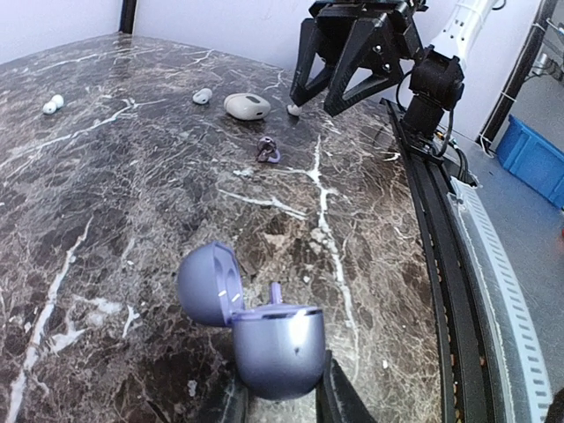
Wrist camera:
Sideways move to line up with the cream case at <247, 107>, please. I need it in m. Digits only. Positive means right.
-0.04
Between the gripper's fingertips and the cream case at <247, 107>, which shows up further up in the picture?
the cream case at <247, 107>
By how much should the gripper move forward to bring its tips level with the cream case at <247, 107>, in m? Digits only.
0.28
